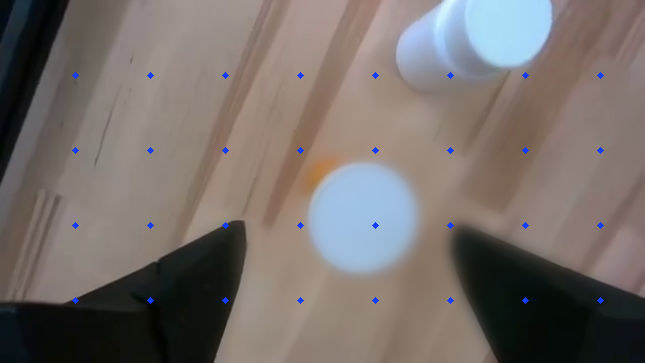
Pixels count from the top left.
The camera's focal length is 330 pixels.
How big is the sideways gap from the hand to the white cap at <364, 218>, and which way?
0.5 cm to the right.
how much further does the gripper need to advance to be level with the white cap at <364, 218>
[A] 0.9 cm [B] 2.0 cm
[B] 2.0 cm
